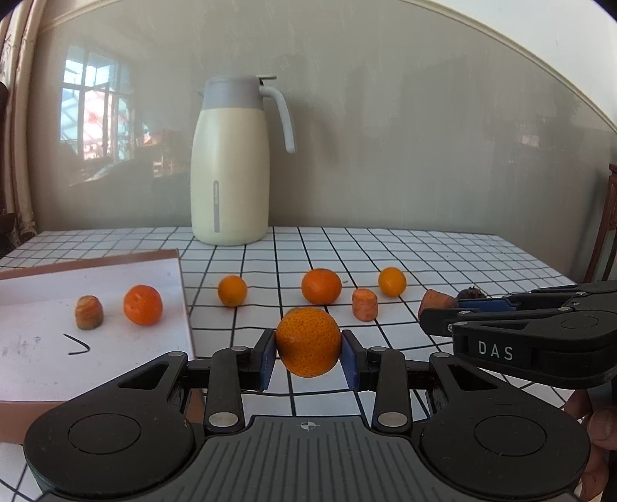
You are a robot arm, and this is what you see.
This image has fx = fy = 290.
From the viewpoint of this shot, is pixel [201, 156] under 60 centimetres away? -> yes
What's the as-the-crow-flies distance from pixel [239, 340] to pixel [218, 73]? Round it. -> About 50 centimetres.
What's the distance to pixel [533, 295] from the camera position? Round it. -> 15 centimetres or so.
